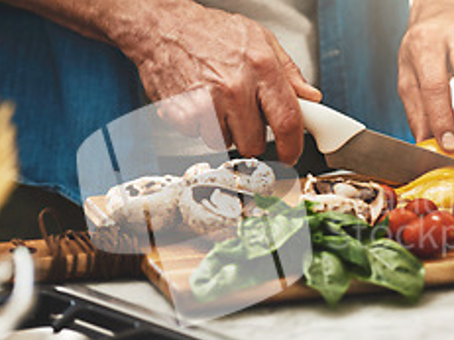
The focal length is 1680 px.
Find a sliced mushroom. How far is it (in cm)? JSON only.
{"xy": [215, 207], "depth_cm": 124.0}
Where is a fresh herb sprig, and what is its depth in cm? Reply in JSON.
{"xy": [311, 260], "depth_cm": 116.1}
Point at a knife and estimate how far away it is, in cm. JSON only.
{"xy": [380, 150], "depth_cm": 138.4}
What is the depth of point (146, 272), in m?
1.221
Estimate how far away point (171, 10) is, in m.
1.398
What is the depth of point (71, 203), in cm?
154.3
